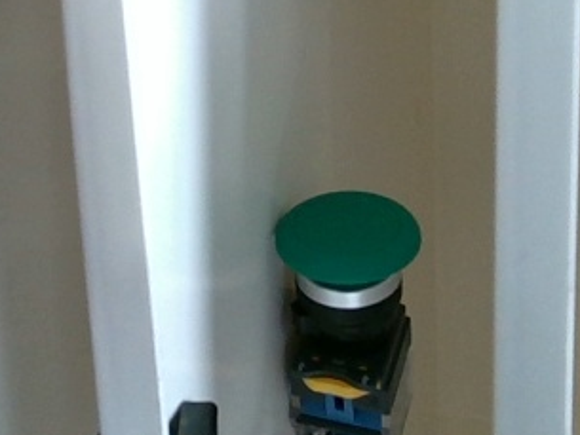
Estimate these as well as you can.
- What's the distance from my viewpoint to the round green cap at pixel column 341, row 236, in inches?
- 8.0 in.
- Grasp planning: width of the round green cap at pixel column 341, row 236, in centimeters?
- 3.9 cm.
